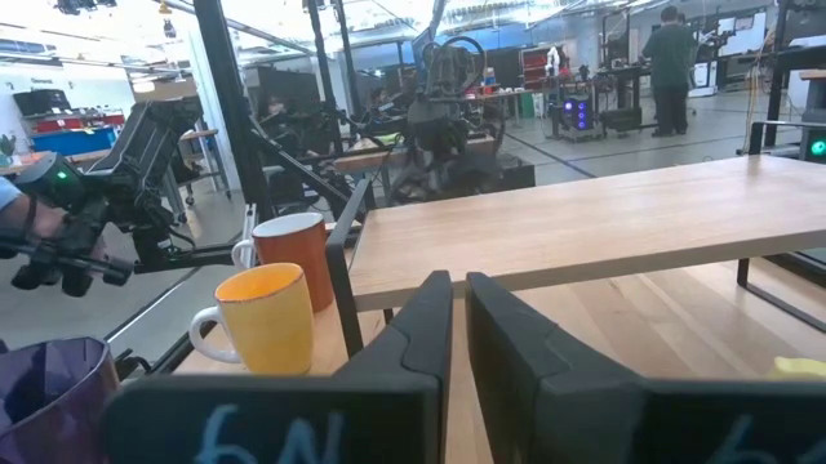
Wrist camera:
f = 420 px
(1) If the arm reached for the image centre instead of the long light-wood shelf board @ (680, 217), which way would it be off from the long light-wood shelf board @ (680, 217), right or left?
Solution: Left.
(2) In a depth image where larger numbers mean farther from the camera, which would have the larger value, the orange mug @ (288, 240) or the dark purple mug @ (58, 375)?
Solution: The orange mug.
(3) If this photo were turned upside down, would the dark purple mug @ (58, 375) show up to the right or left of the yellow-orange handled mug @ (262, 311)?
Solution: Right.
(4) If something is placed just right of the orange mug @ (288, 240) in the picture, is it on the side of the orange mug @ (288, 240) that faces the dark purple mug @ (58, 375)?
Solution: No.
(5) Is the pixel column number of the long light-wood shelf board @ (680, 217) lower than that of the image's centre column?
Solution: No.
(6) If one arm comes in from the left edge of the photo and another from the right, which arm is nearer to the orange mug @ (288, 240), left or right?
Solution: Left.
